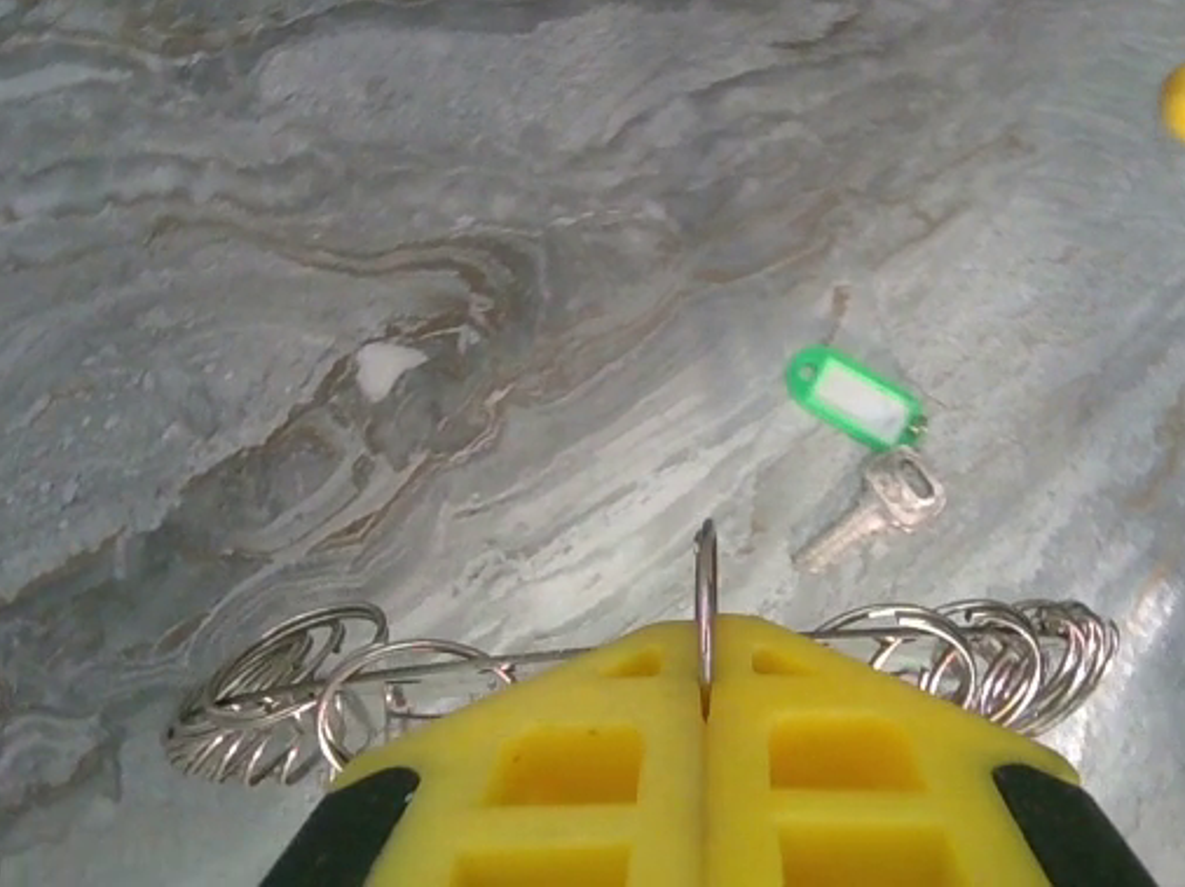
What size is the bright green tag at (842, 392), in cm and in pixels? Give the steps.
Actual span ≈ 4.7 cm
Edge pixels: (793, 363), (918, 436)
Span in the image = √((918 − 793)² + (436 − 363)²) = 145 px
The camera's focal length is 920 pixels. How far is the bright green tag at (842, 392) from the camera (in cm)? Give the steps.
Depth = focal length × actual span / span in the image = 920 × 4.7 / 145 = 29.8 cm
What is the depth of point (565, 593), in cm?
27.1
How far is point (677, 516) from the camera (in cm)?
28.3
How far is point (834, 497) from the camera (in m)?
0.29
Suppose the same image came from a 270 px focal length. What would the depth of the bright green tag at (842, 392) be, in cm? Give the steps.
Depth = focal length × actual span / span in the image = 270 × 4.7 / 145 = 8.8 cm
